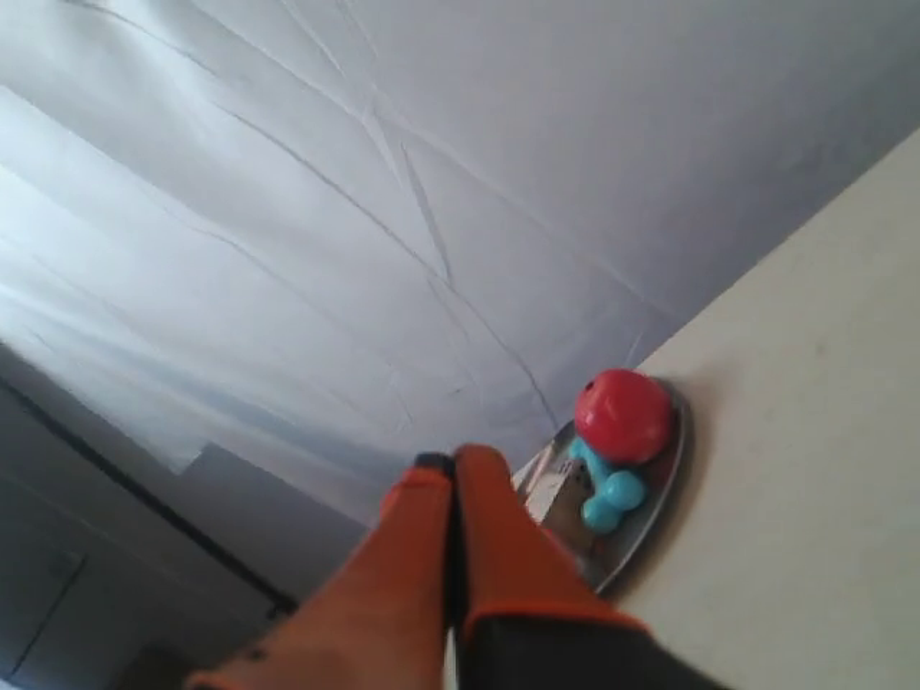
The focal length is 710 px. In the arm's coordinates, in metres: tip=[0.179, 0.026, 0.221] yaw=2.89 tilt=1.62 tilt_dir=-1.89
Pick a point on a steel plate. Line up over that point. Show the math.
Steel plate: at (664, 490)
Spot straight below the gripper: below the image
Error right in the image: about -0.067 m
Error up in the image: about 0.362 m
Image right, in the arm's axes = (cos(yaw), sin(yaw)) = (cos(2.89), sin(2.89)) = (-0.969, 0.249)
Image up, in the arm's axes = (-sin(yaw), cos(yaw)) = (-0.249, -0.969)
Move = error right * image right + error up * image up = -0.067 * (-0.969, 0.249) + 0.362 * (-0.249, -0.969) = (-0.025, -0.367) m
Goal = tip + move = (0.179, 0.026) + (-0.025, -0.367) = (0.154, -0.341) m
Length of the move = sqrt((-0.025)^2 + (-0.367)^2) = 0.368 m
Lined up to begin with (within 0.02 m)? 0.368 >= 0.02, so no
